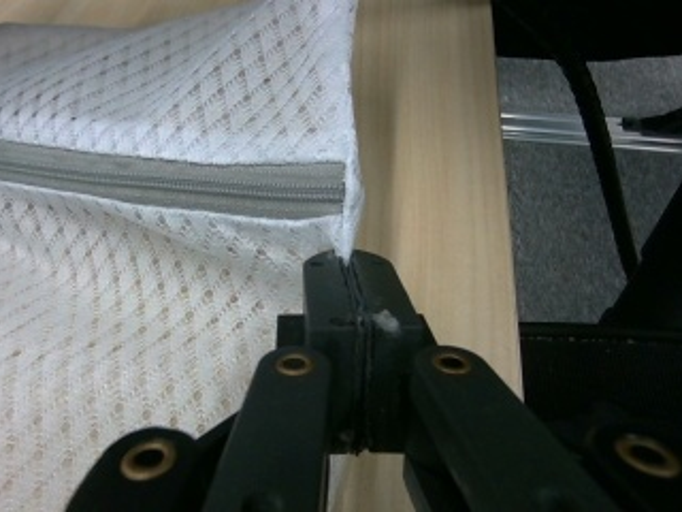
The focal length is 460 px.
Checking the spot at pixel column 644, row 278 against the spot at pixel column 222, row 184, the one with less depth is the spot at pixel column 222, row 184.
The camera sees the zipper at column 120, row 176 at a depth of 13.9 cm.
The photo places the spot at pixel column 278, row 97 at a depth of 15.8 cm.
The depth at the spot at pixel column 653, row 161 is 107.0 cm.
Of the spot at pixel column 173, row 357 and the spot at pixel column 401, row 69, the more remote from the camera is the spot at pixel column 401, row 69.
